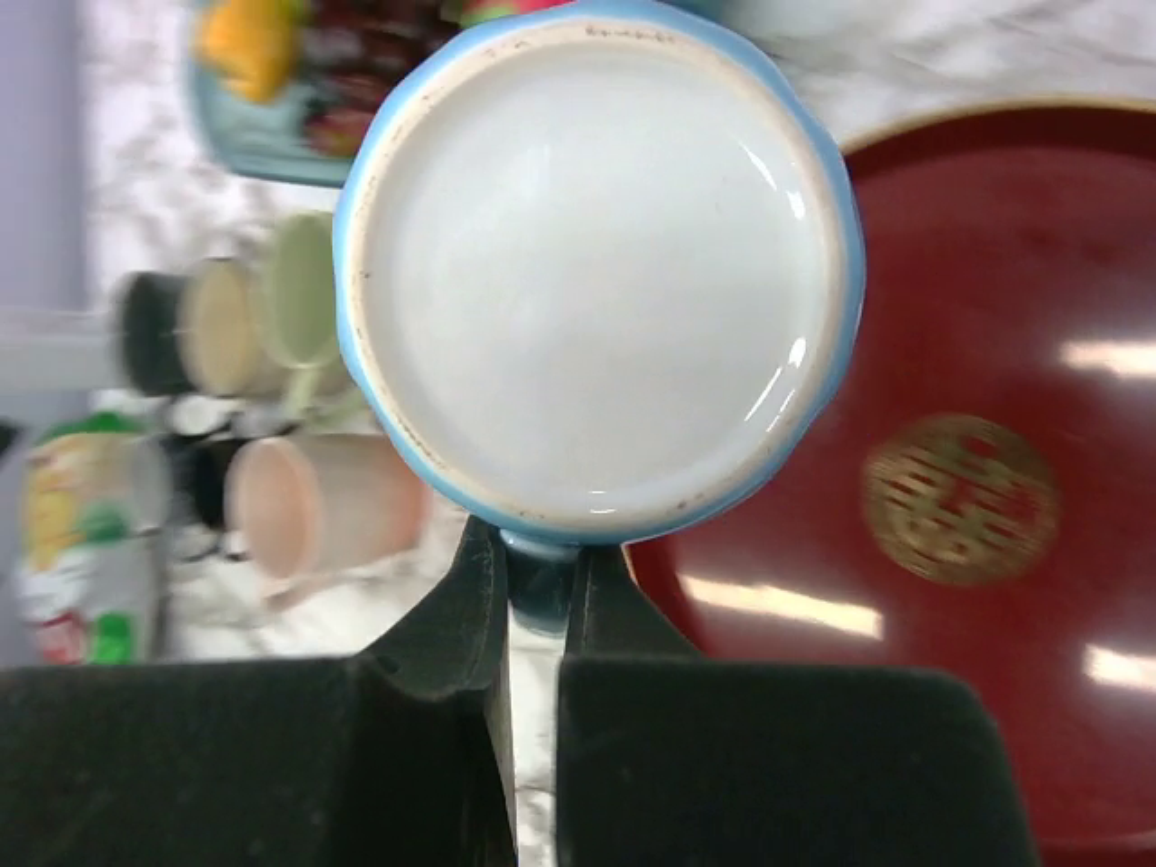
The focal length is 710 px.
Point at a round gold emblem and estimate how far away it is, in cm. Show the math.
Location: (961, 504)
Opposite edges: (960, 416), (960, 584)
Span in pixels = 584 − 416 = 168 px
Physical span ≈ 6.9 cm
Depth = focal length × physical span / span in pixels = 710 × 6.9 / 168 = 29.2 cm
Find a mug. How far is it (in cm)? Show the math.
Location: (600, 235)
Opposite edges: (341, 339), (852, 204)
Span in pixels = √((852 − 341)² + (339 − 204)²) = 529 px
Physical span ≈ 7.7 cm
Depth = focal length × physical span / span in pixels = 710 × 7.7 / 529 = 10.3 cm
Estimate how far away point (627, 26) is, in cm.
9.8
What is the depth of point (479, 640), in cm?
8.3
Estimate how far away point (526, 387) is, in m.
0.11
